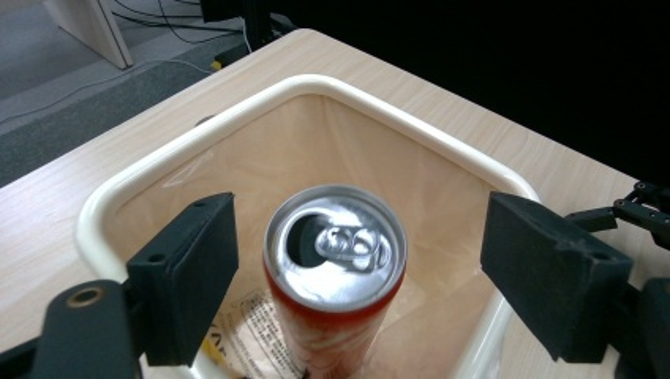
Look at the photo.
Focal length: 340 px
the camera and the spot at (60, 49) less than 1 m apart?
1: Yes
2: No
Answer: 2
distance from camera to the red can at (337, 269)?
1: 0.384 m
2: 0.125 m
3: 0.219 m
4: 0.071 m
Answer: 2
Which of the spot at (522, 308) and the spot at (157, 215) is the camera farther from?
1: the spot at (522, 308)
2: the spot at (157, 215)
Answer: 2
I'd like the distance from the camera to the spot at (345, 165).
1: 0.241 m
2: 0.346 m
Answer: 1
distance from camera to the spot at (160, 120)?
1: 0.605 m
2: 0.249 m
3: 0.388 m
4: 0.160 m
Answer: 3
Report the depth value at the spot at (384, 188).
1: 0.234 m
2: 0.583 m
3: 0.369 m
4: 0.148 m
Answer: 1
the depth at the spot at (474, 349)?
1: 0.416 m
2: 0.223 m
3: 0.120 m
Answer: 3
